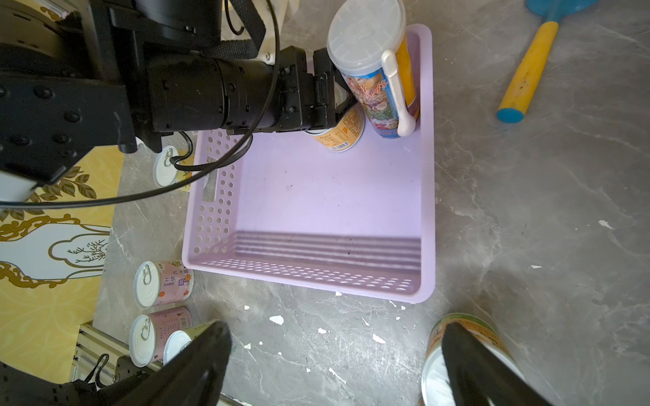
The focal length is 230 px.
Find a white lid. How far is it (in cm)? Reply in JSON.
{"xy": [369, 23], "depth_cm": 18.9}
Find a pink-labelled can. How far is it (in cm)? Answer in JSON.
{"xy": [163, 282], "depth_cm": 39.0}
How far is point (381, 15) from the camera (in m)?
0.185
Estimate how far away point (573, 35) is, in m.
0.250
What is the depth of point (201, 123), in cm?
17.9
